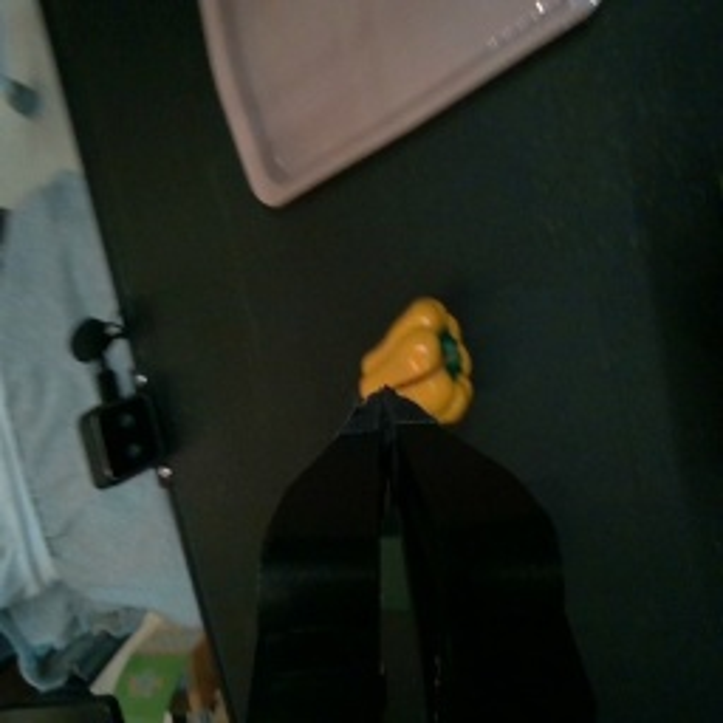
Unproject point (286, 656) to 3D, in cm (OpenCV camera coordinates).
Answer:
(-1.2, 3.5, 6.9)

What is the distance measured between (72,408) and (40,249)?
0.406 feet

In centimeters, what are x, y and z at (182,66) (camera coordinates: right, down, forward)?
(-13.1, -15.8, 31.7)

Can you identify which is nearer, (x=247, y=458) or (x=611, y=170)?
(x=611, y=170)

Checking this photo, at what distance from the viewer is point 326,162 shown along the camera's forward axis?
0.277 m

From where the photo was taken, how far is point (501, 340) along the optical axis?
255 mm

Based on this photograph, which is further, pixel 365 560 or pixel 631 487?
pixel 631 487

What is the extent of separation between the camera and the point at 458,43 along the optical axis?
25.0cm

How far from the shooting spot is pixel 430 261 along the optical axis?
26.6 cm

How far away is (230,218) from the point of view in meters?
0.315

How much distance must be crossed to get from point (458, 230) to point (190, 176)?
19.8 cm

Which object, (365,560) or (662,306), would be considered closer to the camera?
(365,560)

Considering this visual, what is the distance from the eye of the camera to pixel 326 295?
0.963 feet

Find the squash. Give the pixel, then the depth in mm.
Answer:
(425, 357), 228 mm

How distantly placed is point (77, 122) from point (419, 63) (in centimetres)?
28.4

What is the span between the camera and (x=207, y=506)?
0.348m

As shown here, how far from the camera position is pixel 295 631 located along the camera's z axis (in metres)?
0.071

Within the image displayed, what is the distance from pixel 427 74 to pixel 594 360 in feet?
0.503
